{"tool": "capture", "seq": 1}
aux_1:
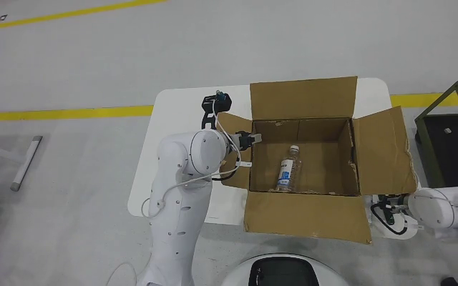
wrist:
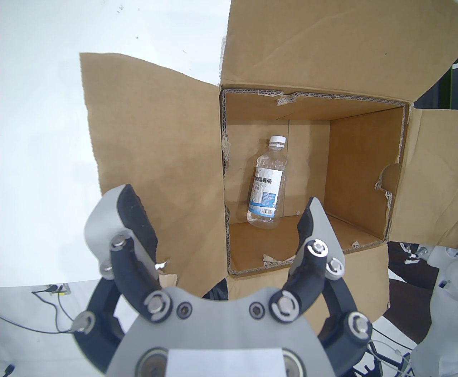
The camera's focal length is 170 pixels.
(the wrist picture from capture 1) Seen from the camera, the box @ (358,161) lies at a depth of 32.8 centimeters.
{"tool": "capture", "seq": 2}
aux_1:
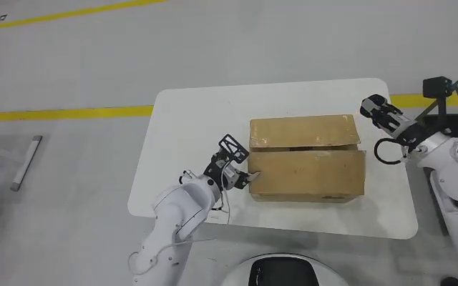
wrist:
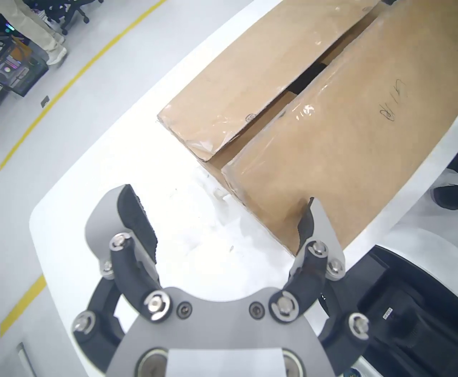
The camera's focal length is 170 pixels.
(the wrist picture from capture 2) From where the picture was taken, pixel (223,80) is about 19.6 centimeters away.
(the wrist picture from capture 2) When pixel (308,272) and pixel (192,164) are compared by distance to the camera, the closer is pixel (308,272).
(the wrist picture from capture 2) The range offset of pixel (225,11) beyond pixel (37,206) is 81.9 centimeters.
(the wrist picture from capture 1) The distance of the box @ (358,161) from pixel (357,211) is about 10.1 centimeters.
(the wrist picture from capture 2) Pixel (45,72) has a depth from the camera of 169.6 centimeters.
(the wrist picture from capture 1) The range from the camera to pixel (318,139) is 38.4 centimeters.
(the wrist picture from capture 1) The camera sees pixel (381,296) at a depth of 27.3 centimeters.
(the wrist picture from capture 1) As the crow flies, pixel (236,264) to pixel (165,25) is 41.4 centimeters.
